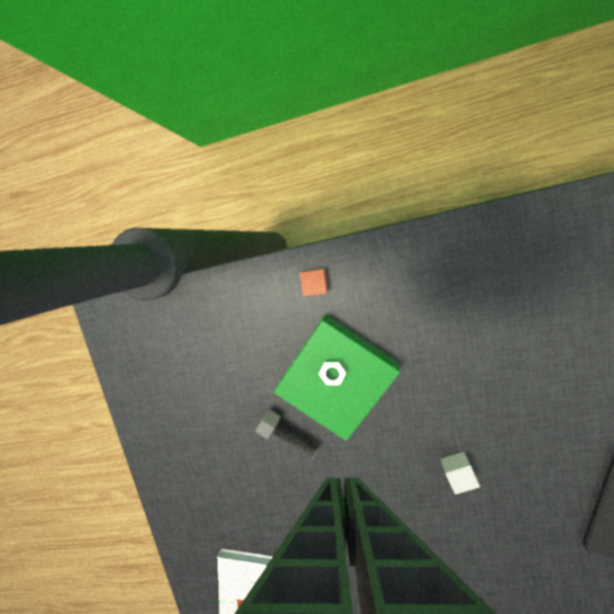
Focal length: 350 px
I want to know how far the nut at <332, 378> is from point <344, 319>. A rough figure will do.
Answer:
about 7 cm
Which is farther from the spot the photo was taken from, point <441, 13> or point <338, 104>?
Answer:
point <338, 104>
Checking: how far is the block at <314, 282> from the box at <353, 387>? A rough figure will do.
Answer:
about 13 cm
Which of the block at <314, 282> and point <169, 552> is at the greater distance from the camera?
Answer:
point <169, 552>
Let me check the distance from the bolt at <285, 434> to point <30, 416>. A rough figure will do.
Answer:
about 138 cm
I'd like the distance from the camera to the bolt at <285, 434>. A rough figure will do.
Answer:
about 44 cm
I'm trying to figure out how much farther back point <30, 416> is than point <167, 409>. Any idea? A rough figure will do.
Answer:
about 85 cm
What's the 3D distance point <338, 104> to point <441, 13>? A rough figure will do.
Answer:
about 35 cm
